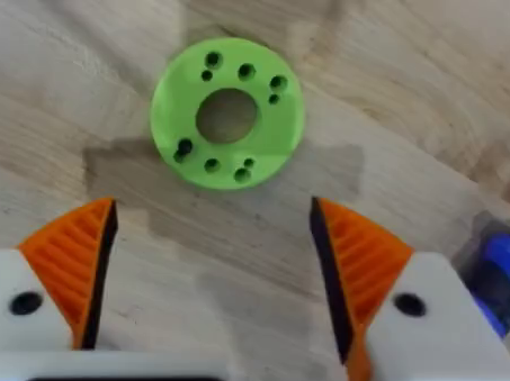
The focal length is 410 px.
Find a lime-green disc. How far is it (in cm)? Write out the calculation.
Position in the image: (222, 63)
Edges: (151, 114), (304, 114)
Span in the image = 304 − 151 = 153 px
Actual span ≈ 8.7 cm
Depth = focal length × actual span ÷ span in the image = 410 × 8.7 ÷ 153 = 23.3 cm
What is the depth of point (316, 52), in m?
0.242
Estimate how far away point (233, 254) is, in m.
0.296
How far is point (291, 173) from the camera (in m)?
0.273
